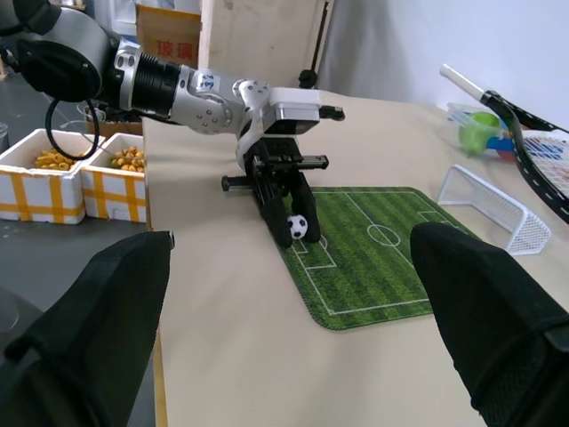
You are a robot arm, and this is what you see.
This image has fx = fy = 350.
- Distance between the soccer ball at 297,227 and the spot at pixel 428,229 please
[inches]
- 8.9 in
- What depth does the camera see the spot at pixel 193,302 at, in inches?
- 9.5 in
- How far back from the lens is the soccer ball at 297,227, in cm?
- 31.6 cm
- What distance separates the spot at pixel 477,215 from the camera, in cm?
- 43.3 cm
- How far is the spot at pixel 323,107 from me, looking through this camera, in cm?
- 34.8 cm
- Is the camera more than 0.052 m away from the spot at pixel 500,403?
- yes
